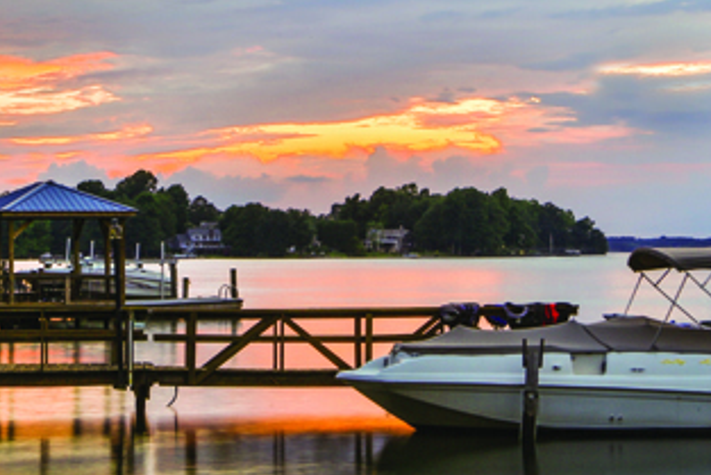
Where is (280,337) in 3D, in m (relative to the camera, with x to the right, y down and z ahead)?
(-1.23, 1.62, 21.47)

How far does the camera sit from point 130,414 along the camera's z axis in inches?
937

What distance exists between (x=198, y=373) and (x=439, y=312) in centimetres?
405

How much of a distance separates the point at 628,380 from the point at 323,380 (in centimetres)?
467

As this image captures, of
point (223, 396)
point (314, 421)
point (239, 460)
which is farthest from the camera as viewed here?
point (223, 396)

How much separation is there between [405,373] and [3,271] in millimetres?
23134

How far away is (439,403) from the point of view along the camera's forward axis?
2000 cm

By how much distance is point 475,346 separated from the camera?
20.0 metres

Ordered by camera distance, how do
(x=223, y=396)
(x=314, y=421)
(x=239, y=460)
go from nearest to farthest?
(x=239, y=460), (x=314, y=421), (x=223, y=396)

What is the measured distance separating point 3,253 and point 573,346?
26.1 m

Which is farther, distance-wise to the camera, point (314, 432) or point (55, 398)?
point (55, 398)

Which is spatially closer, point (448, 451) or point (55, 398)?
point (448, 451)

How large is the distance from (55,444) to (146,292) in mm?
38916

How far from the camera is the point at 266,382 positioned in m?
20.7

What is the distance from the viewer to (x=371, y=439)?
69.2 feet

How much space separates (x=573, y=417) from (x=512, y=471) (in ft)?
6.70

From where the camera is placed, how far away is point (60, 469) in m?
18.3

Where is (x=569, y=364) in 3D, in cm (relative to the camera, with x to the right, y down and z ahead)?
(321, 190, 2005)

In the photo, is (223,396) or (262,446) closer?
(262,446)

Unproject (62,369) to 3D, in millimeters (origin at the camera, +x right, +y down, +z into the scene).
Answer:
(-4519, 2028, 20215)

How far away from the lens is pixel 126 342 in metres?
21.2

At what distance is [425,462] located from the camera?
19.1 meters

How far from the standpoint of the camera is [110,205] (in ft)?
120
